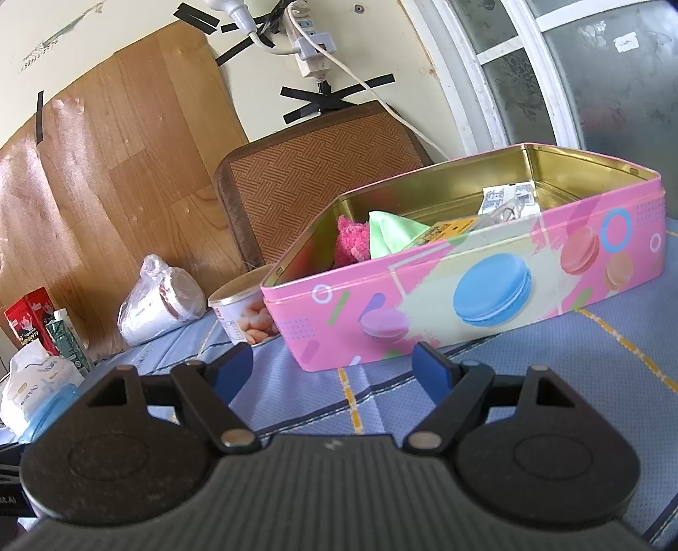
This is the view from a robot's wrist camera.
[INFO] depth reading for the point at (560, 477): 36 millimeters
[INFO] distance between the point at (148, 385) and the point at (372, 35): 675 millimeters
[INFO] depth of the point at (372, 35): 502 millimeters
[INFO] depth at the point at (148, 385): 79 millimeters
